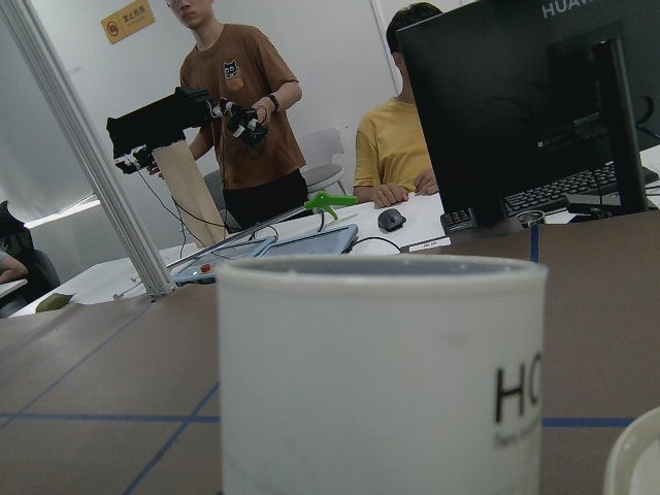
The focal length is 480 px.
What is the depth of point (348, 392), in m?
0.110
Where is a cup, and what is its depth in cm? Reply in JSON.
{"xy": [371, 382], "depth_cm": 10.9}
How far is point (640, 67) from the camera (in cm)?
75.0
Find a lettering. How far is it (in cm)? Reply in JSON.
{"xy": [524, 396], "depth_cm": 13.0}
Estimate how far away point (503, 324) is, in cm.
12.4
